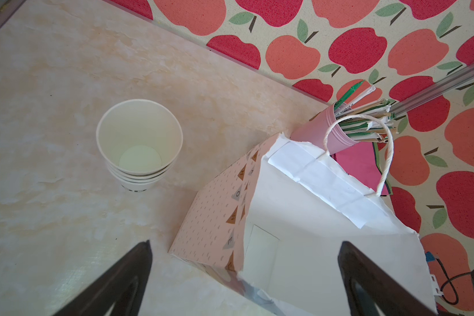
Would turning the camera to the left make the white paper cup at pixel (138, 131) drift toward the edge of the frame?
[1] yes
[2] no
[2]
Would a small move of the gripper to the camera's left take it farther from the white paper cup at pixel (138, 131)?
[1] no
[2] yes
[1]
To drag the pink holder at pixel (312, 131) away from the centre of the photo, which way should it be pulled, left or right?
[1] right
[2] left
[1]
